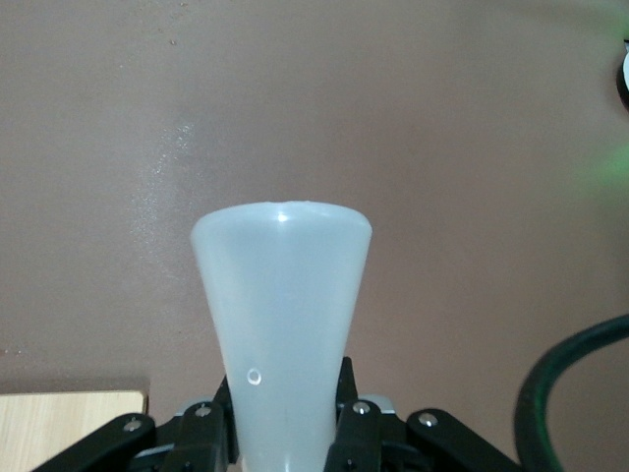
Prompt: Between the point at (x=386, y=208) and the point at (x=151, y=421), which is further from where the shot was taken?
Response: The point at (x=386, y=208)

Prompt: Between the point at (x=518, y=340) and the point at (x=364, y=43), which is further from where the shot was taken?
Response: The point at (x=364, y=43)

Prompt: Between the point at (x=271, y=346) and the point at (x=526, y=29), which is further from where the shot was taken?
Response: The point at (x=526, y=29)

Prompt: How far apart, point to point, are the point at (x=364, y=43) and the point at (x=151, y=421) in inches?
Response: 16.9 inches

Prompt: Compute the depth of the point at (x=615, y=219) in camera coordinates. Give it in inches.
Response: 17.3 inches

